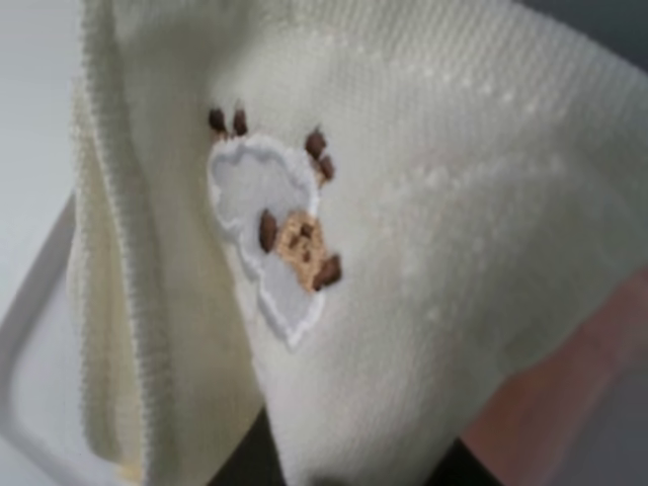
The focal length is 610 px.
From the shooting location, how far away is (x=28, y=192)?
1.176 ft

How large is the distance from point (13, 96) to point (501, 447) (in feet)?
1.083

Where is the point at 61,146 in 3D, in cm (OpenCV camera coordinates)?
(-15.2, -5.7, 35.6)

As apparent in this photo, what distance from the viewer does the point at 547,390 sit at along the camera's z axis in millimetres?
265

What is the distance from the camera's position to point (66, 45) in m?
0.364

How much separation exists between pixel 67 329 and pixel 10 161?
10.7cm

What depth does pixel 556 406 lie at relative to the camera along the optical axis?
0.262 metres

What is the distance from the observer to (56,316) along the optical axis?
1.129 ft

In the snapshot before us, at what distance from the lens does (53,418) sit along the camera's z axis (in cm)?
33.6

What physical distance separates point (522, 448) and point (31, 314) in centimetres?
26.7

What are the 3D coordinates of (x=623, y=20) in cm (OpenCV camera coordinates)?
(12.9, -9.8, 27.1)

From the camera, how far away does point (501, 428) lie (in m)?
0.267

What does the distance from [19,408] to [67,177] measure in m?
0.131

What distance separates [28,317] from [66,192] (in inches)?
2.87

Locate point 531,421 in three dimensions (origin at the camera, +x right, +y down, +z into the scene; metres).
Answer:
(0.087, 0.075, 0.265)

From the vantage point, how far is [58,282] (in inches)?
13.62

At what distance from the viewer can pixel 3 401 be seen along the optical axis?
13.63 inches

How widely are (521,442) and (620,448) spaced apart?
38 millimetres
